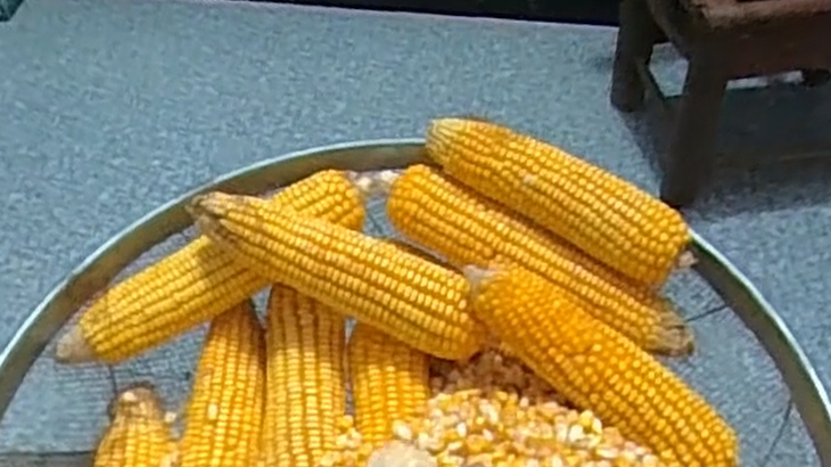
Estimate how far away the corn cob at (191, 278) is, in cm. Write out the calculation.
Opposite edges: (58, 360), (358, 186)
Actual size ≈ 24.2 cm
Size in pixels = sqrt((358 - 58)^2 + (360 - 186)^2) = 347 px
Focal length ≈ 830 px
Distance from the camera = focal length * actual size / size in pixels = 830 * 24.2 / 347 = 57.9 cm
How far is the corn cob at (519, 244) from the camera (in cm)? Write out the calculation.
Opposite edges: (390, 186), (688, 353)
Actual size ≈ 23.9 cm
Size in pixels = sqrt((688 - 390)^2 + (353 - 186)^2) = 342 px
Distance from the camera = focal length * actual size / size in pixels = 830 * 23.9 / 342 = 58.0 cm
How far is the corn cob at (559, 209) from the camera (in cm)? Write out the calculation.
Opposite edges: (433, 120), (680, 261)
Actual size ≈ 19.7 cm
Size in pixels = sqrt((680 - 433)^2 + (261 - 120)^2) = 284 px
Distance from the camera = focal length * actual size / size in pixels = 830 * 19.7 / 284 = 57.6 cm
